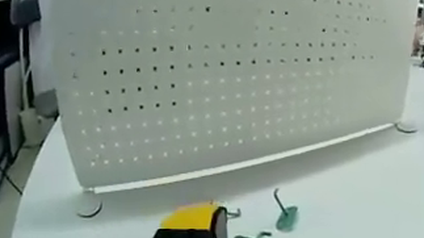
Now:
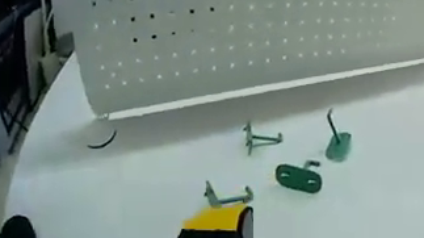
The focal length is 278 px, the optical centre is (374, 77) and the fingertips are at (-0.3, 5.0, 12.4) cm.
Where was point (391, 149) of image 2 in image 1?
[335, 219]
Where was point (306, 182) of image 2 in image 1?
out of view
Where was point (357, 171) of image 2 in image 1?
out of view
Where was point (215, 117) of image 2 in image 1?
[183, 194]
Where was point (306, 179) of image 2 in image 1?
out of view
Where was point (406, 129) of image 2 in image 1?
[349, 199]
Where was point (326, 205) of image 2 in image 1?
out of view
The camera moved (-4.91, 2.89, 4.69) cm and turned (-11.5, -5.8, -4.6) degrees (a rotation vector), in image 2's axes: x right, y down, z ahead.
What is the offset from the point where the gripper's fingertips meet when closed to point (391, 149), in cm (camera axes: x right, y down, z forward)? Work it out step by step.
Same point in image 1: (335, 219)
Lens distortion: too large to triangulate
Estimated depth: about 32.3 cm
Right of the camera = (x - centre x) * depth / focal length = (391 - 374) * 32.3 / 278 = 2.0 cm
Down from the camera = (y - centre y) * depth / focal length = (149 - 77) * 32.3 / 278 = 8.4 cm
Offset = (right, down, depth) - fingertips = (2.0, 8.4, 32.3) - (-0.3, 5.0, 12.4) = (2.3, 3.4, 19.9) cm
Is that point where the fingertips would close? no
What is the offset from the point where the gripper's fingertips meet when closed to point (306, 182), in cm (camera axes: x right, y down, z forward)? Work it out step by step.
Same point in image 1: out of view, so can't triangulate
Estimated depth: about 23.7 cm
Right of the camera: about -6.3 cm
Down from the camera: about 9.5 cm
Offset = (right, down, depth) - fingertips = (-6.3, 9.5, 23.7) - (-0.3, 5.0, 12.4) = (-6.0, 4.5, 11.3) cm
Is that point where the fingertips would close? no
